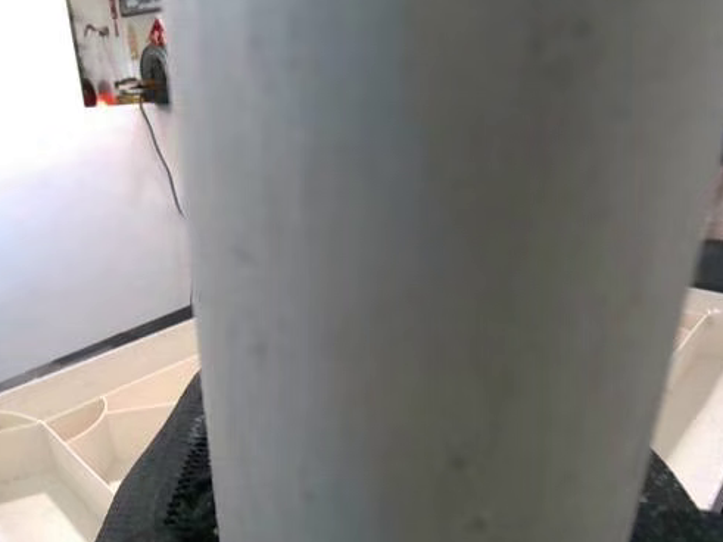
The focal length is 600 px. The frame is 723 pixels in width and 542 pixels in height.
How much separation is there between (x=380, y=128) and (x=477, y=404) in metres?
0.02

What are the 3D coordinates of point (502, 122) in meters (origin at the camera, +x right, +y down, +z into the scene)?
(0.010, -0.010, 0.041)

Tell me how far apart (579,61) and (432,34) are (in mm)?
10

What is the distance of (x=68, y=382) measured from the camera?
364mm

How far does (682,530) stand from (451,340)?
0.04 metres

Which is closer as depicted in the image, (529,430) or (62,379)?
(529,430)

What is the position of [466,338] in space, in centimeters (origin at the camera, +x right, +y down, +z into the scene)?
(0.8, 0.5, 4.7)

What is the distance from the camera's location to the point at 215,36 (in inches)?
1.78

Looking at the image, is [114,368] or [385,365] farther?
[114,368]

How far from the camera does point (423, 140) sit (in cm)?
4.2

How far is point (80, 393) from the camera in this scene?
0.36 metres

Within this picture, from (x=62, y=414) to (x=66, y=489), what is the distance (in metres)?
0.05

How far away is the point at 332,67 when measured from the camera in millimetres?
41

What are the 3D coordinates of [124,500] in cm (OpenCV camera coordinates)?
(-2.6, 2.5, 6.2)

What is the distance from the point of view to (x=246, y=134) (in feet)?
0.15

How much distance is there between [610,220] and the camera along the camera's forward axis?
4.6 cm

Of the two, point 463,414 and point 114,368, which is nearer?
point 463,414

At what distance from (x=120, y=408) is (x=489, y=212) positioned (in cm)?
35.7

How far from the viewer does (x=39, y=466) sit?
12.58 inches

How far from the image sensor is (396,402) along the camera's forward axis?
49mm
